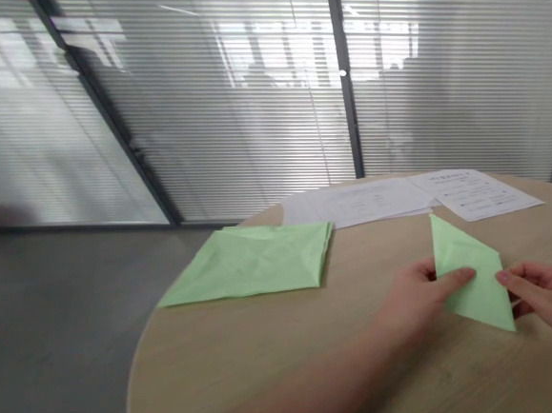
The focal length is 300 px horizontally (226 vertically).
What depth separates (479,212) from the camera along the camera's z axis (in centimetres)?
53.7

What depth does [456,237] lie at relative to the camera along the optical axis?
31.5 cm

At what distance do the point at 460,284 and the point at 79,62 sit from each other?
1.922 metres

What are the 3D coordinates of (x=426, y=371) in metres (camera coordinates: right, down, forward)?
(0.143, 0.229, 0.300)

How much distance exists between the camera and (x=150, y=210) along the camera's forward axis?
7.616 feet

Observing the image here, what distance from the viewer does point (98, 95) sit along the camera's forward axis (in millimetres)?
1792

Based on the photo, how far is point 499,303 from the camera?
0.271m

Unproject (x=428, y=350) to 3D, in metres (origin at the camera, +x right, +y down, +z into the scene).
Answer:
(0.155, 0.213, 0.317)

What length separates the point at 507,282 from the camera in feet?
0.860

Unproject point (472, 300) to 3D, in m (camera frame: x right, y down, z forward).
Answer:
(0.197, 0.142, 0.291)

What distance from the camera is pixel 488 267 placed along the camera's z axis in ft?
0.938

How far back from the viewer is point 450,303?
1.002ft

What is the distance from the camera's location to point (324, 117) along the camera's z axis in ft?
13.187

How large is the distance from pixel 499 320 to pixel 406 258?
234mm
